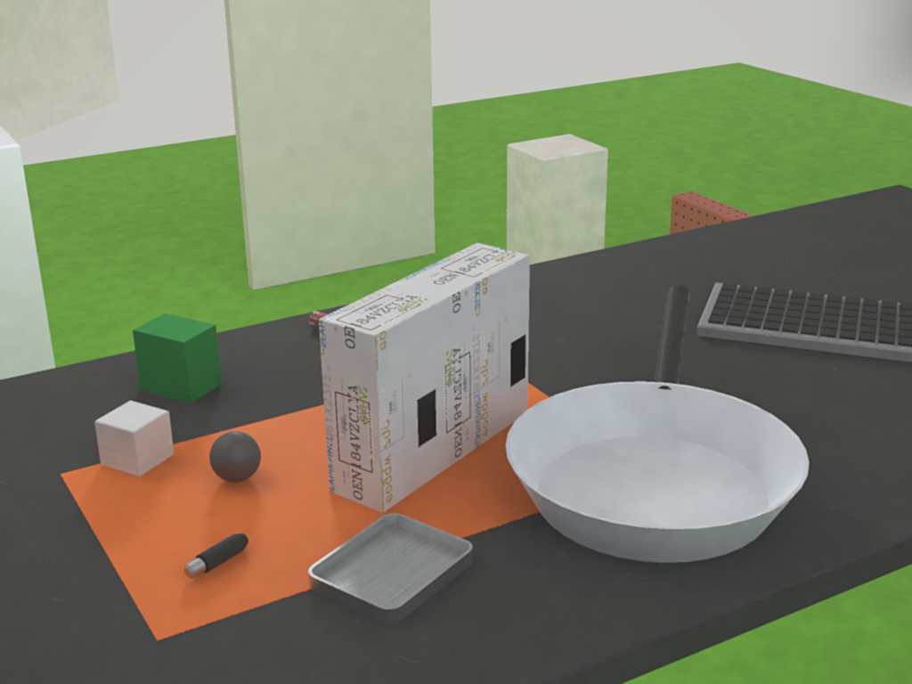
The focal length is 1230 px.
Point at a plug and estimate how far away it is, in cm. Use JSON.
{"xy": [216, 555], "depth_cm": 91.6}
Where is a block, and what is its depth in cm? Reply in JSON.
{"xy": [177, 357], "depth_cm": 115.8}
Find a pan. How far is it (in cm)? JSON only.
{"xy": [656, 461], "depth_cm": 105.1}
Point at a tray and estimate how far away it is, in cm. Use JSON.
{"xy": [390, 567], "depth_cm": 91.5}
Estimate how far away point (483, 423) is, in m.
1.083
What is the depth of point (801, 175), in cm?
502.7
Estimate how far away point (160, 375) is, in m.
1.179
